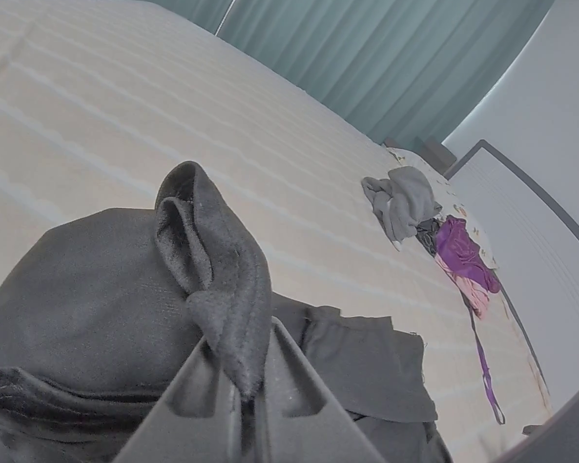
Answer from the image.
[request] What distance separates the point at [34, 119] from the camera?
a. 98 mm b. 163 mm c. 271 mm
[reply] b. 163 mm
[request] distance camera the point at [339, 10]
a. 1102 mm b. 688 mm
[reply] a. 1102 mm
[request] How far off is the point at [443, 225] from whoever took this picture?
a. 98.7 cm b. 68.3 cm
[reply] b. 68.3 cm
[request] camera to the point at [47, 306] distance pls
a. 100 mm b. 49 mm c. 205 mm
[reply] a. 100 mm
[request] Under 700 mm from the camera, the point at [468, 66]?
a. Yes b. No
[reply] b. No
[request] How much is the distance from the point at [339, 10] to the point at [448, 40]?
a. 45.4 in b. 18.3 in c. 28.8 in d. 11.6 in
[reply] c. 28.8 in
